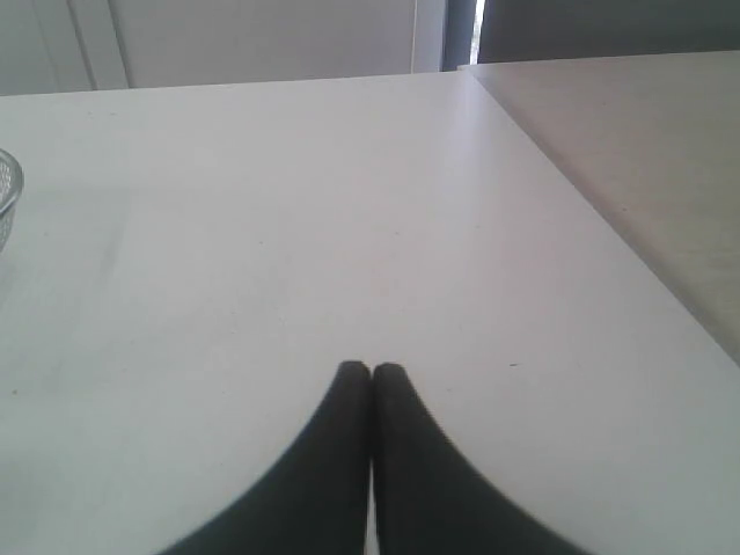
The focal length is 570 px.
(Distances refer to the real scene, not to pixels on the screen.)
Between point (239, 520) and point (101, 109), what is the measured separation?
0.660 meters

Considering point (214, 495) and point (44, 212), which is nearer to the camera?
point (214, 495)

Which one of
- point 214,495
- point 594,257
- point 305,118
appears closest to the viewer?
point 214,495

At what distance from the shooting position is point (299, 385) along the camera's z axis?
33.2 centimetres

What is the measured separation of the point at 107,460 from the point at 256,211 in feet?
0.753

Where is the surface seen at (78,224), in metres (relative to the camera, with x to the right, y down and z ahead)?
(-0.230, -0.042, 0.452)

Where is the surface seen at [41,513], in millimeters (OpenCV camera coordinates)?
(-154, 110, 274)

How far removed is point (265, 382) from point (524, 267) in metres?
0.201

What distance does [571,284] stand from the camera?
0.399 m

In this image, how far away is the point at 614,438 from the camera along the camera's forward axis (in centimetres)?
30.5

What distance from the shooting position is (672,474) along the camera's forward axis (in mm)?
290

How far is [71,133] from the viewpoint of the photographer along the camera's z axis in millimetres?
575

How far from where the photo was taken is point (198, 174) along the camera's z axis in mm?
513

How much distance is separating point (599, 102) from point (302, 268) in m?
0.442

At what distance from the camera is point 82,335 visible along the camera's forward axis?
36.0cm

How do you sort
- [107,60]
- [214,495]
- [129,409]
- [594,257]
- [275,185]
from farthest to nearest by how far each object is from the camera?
[107,60]
[275,185]
[594,257]
[129,409]
[214,495]

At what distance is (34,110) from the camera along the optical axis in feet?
2.035

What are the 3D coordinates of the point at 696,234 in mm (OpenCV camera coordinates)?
(257, -34, 453)

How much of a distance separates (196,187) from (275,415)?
25.8cm

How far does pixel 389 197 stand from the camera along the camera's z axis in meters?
0.485

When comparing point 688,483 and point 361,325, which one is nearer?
point 688,483

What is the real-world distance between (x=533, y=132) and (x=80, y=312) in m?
0.457

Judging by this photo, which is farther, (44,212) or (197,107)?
(197,107)
